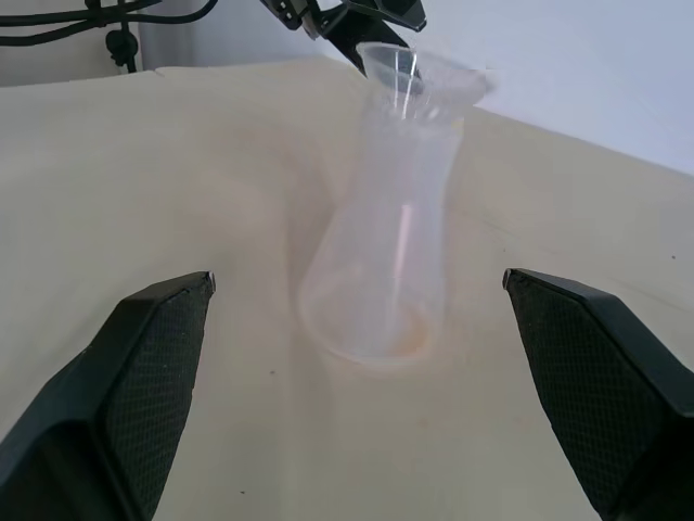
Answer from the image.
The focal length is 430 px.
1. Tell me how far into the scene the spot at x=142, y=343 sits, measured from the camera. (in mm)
approximately 65 millimetres
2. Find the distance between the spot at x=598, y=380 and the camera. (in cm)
approximately 6.8 centimetres
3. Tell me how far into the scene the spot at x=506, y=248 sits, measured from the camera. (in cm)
approximately 34.5 centimetres
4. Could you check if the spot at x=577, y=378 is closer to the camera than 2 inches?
no
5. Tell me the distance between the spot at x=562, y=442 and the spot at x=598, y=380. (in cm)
approximately 1.7 centimetres
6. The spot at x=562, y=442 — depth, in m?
approximately 0.077 metres
